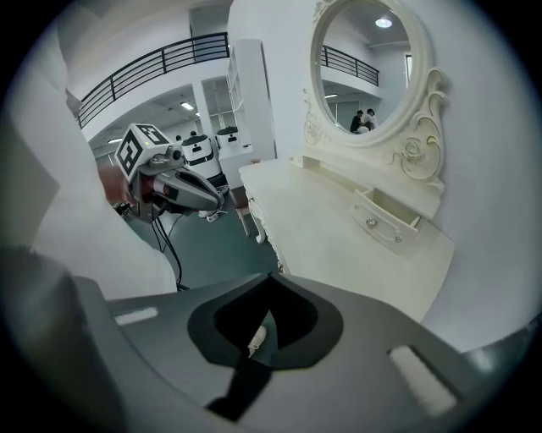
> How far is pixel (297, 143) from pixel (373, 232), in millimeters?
831 millimeters
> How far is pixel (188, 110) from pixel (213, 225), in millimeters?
4452 millimeters
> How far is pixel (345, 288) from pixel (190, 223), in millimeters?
2013 millimeters
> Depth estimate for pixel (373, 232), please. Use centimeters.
25.9 centimeters
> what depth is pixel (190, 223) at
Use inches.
66.9 inches
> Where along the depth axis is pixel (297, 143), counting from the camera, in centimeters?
86.0 centimeters
